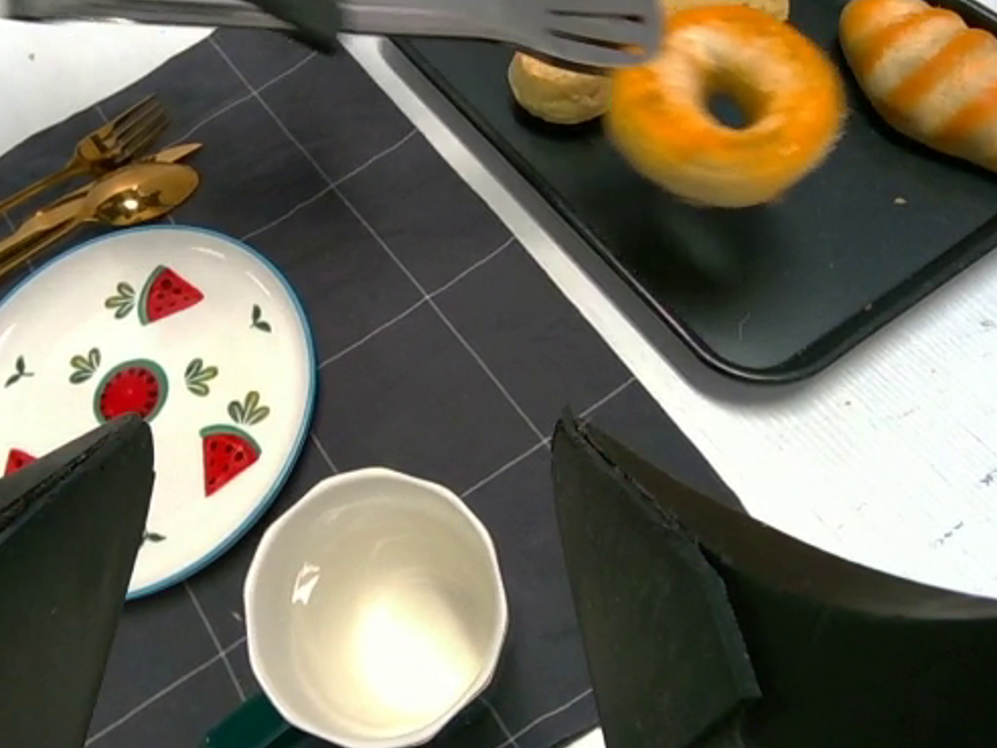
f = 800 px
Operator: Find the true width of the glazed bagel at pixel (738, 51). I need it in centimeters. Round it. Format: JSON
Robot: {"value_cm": 8}
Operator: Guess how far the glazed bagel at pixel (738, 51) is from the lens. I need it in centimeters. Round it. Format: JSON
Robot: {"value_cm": 32}
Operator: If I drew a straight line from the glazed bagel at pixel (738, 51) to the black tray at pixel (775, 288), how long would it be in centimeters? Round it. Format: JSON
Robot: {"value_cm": 12}
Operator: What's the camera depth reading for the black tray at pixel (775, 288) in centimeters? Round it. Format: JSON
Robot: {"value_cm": 38}
